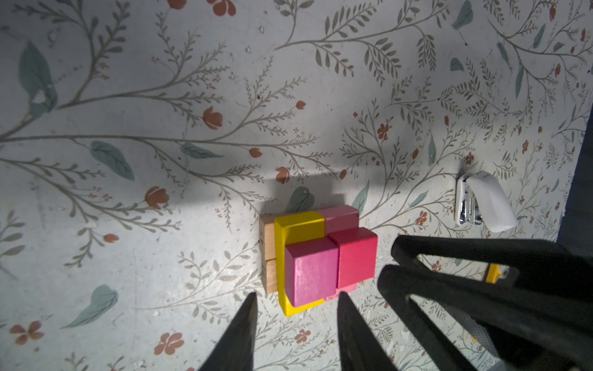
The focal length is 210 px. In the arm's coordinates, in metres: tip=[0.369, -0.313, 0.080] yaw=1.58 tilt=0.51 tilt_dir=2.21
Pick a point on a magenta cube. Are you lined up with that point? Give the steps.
Magenta cube: pixel (311, 273)
Where the gripper would land: (263, 254)
Offset right in the image ≈ 0.019 m
Offset up in the image ≈ 0.000 m
Image right, in the arm's axes = (cos(yaw), sin(yaw)) = (cos(1.58), sin(1.58)) = (-0.009, 1.000)
Image up, in the arm's axes = (-sin(yaw), cos(yaw)) = (-1.000, -0.009)
Move = offset right * image right + offset up * image up = 0.019 * (-0.009, 1.000) + 0.000 * (-1.000, -0.009) = (0.000, 0.019) m
New position = tip + move = (0.369, -0.313) + (0.000, 0.019) = (0.369, -0.294) m
Length of the move = sqrt(0.000^2 + 0.019^2) = 0.019 m
Lined up (within 0.02 m)? 0.019 < 0.02, so yes
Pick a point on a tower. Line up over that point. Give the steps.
Tower: pixel (320, 257)
Where the gripper would land: (263, 254)
Offset right in the image ≈ 0.025 m
Offset up in the image ≈ 0.008 m
Image right, in the arm's axes = (cos(yaw), sin(yaw)) = (cos(1.58), sin(1.58)) = (-0.009, 1.000)
Image up, in the arm's axes = (-sin(yaw), cos(yaw)) = (-1.000, -0.009)
Move = offset right * image right + offset up * image up = 0.025 * (-0.009, 1.000) + 0.008 * (-1.000, -0.009) = (-0.008, 0.025) m
New position = tip + move = (0.369, -0.313) + (-0.008, 0.025) = (0.361, -0.288) m
Length of the move = sqrt((-0.008)^2 + 0.025^2) = 0.026 m
Lined up before moving (within 0.02 m)? 0.026 >= 0.02, so no
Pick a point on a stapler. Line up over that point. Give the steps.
Stapler: pixel (481, 202)
Where the gripper would land: (263, 254)
Offset right in the image ≈ 0.229 m
Offset up in the image ≈ 0.013 m
Image right, in the arm's axes = (cos(yaw), sin(yaw)) = (cos(1.58), sin(1.58)) = (-0.009, 1.000)
Image up, in the arm's axes = (-sin(yaw), cos(yaw)) = (-1.000, -0.009)
Move = offset right * image right + offset up * image up = 0.229 * (-0.009, 1.000) + 0.013 * (-1.000, -0.009) = (-0.015, 0.229) m
New position = tip + move = (0.369, -0.313) + (-0.015, 0.229) = (0.354, -0.084) m
Length of the move = sqrt((-0.015)^2 + 0.229^2) = 0.229 m
Lined up before moving (within 0.02 m)? 0.229 >= 0.02, so no
